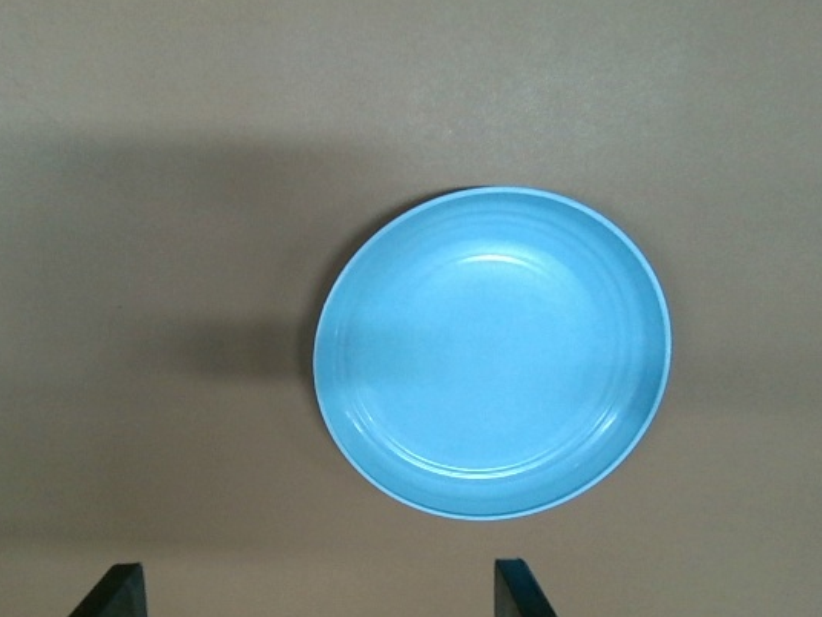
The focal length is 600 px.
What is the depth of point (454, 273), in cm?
33.3
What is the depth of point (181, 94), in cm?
30.9
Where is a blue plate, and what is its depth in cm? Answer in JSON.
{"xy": [491, 353], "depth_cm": 34.8}
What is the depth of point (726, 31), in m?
0.293
